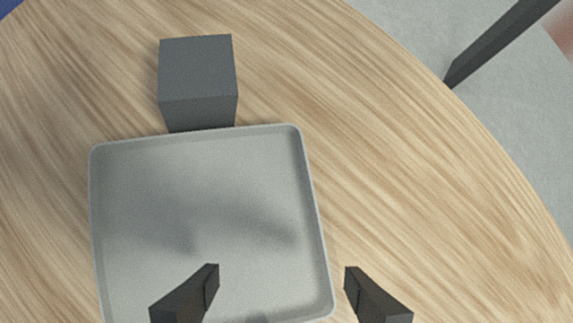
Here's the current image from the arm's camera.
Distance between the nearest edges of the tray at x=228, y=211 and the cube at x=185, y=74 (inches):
0.3
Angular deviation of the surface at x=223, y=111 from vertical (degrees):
0
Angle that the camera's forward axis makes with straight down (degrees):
22
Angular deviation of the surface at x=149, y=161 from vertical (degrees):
90
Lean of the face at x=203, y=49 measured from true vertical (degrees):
90
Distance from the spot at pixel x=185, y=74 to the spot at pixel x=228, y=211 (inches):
3.6
